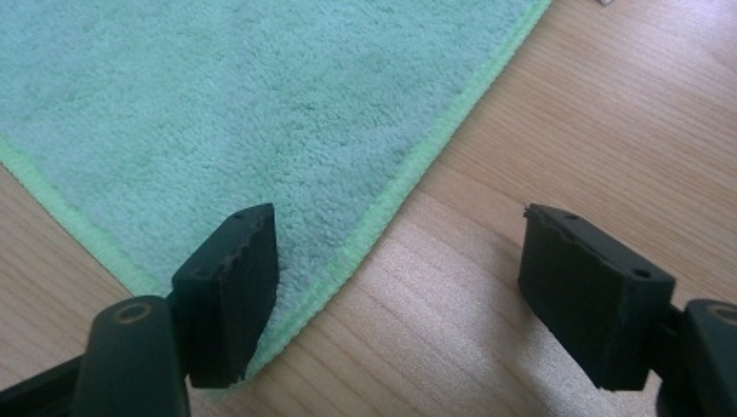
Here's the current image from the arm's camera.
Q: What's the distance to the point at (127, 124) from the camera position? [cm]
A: 12.9
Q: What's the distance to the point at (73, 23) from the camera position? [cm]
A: 14.9
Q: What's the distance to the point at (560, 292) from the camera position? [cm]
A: 7.8
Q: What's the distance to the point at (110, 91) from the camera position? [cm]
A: 13.5
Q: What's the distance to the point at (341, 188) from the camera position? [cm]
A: 11.8
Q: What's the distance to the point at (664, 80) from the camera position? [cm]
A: 13.6
